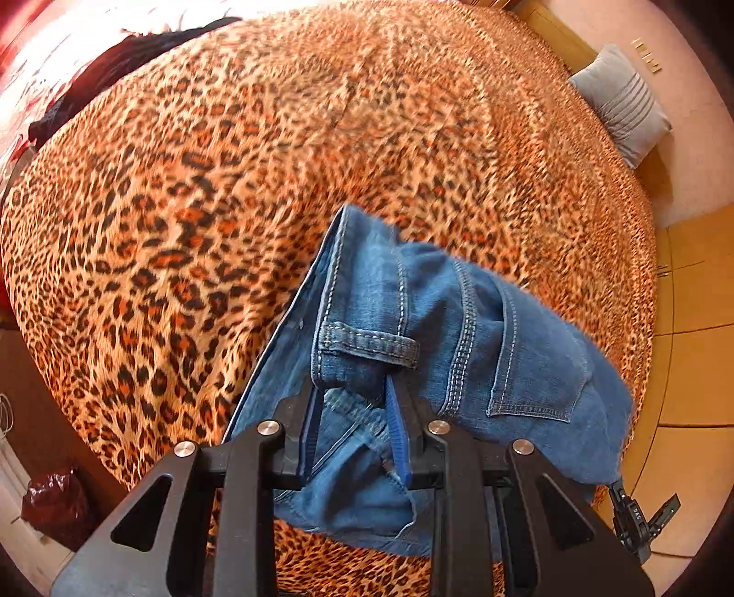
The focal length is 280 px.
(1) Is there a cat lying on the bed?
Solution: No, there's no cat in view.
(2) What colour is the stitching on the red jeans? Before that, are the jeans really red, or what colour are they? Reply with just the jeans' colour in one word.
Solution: Blue
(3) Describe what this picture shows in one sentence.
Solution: A two-jawed gripper is over a folded denim garment lying on a leopard-print cover, with a cushion and wooden furniture off to the right.
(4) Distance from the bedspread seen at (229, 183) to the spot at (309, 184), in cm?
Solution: 6.9
